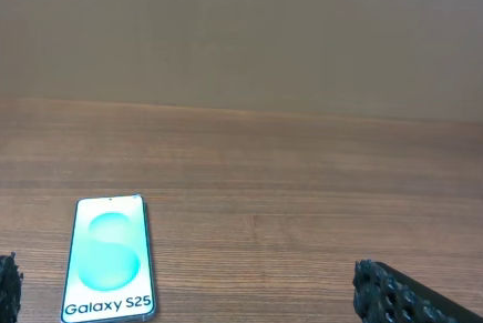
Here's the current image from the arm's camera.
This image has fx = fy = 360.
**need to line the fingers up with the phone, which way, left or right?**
left

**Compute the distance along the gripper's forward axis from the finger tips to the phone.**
134 millimeters

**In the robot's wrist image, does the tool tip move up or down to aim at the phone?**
down

